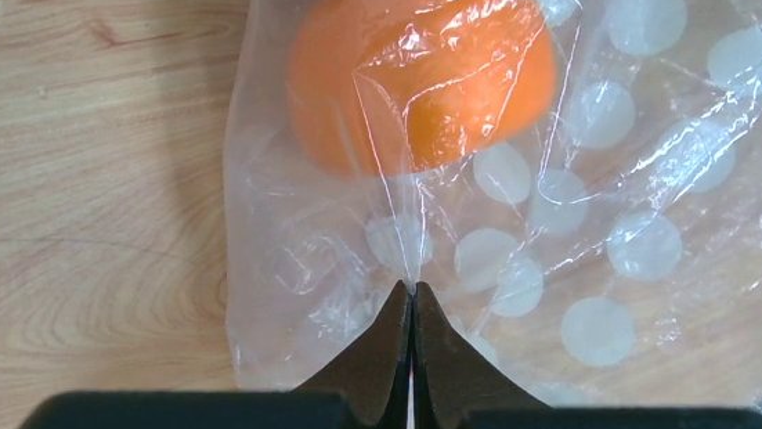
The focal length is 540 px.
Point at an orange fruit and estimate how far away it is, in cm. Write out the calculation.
Pixel: (423, 61)
Edge pixels: (291, 113), (534, 2)
Size in the image = √((534 - 291)² + (113 - 2)²) = 267 px
True size ≈ 7.0 cm
Depth = focal length × true size / size in the image = 540 × 7.0 / 267 = 14.2 cm
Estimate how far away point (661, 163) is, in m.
0.273
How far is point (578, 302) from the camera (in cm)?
26.9
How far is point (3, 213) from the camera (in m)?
0.165
